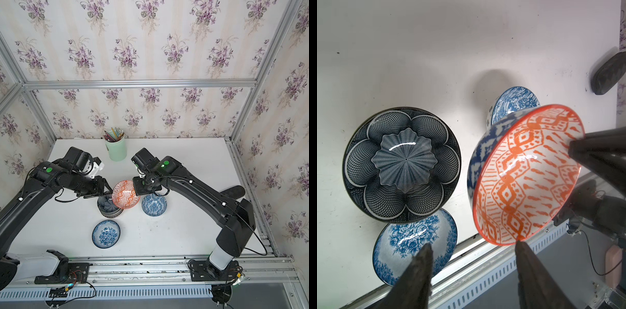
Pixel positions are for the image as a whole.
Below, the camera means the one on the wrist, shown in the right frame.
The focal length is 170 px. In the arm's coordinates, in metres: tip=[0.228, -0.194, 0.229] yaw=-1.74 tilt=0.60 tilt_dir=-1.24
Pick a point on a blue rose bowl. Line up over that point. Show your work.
Blue rose bowl: at (415, 241)
Where the gripper would land: (415, 173)
Error right in the picture ≈ 0.000 m
Error up in the picture ≈ -0.128 m
Picture right, in the arm's axes = (cos(yaw), sin(yaw)) = (cos(-1.74), sin(-1.74)) = (-0.168, -0.986)
Picture up, in the arm's axes = (-sin(yaw), cos(yaw)) = (0.986, -0.168)
Move = error right · picture right + error up · picture up = 0.000 · (-0.168, -0.986) + (-0.128) · (0.986, -0.168) = (-0.126, 0.022) m
Target = tip + move = (0.228, -0.194) + (-0.126, 0.022) = (0.102, -0.172) m
Distance to move = √((-0.126)² + 0.022²) = 0.128 m
Lined up already (within 0.02 m)? 0.128 ≥ 0.02, so no
